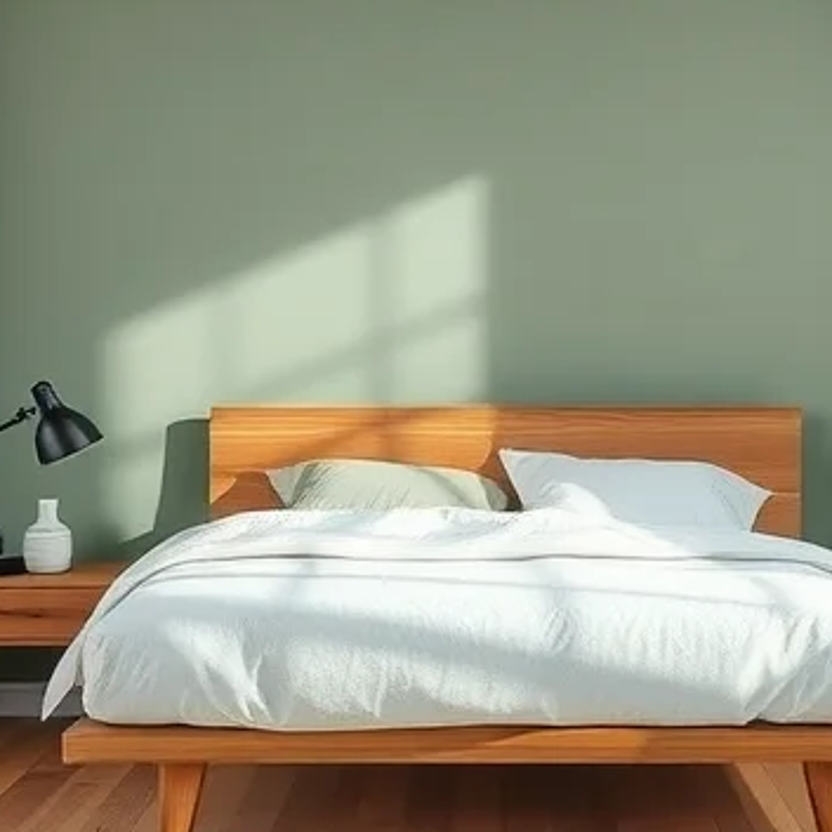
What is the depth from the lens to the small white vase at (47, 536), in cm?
475.8
